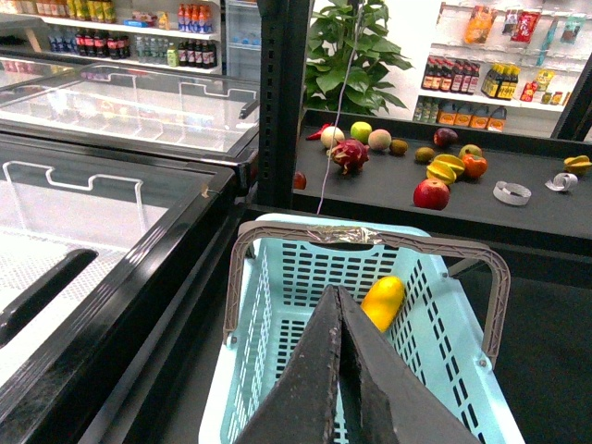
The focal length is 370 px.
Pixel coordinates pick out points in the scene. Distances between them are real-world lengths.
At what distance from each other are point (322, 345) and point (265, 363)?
547mm

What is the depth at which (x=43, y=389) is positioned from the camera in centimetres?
35.9

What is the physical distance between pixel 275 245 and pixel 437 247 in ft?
1.033

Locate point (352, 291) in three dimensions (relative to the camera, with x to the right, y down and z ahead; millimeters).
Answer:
(102, 115, 661)

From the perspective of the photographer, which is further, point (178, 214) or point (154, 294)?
point (178, 214)

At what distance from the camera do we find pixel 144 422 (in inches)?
18.21

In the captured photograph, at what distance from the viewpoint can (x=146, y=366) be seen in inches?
19.44

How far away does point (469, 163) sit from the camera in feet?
4.082

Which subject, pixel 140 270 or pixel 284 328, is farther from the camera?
pixel 284 328

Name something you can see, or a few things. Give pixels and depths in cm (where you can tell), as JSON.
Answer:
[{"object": "basket", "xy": [444, 351], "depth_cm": 45.0}, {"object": "mango", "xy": [383, 302], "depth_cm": 59.8}, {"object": "glass-topped freezer", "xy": [111, 185]}]

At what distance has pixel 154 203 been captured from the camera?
0.833 meters

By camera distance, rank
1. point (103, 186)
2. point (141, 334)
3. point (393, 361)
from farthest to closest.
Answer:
point (103, 186) → point (141, 334) → point (393, 361)

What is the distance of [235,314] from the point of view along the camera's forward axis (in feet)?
1.237

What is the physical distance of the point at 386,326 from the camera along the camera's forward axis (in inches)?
23.89

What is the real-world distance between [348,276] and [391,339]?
5.14 inches

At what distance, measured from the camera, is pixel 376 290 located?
610 millimetres

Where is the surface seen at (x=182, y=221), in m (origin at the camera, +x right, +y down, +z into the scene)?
(-0.194, -0.010, 0.634)

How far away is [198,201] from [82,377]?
0.378 meters
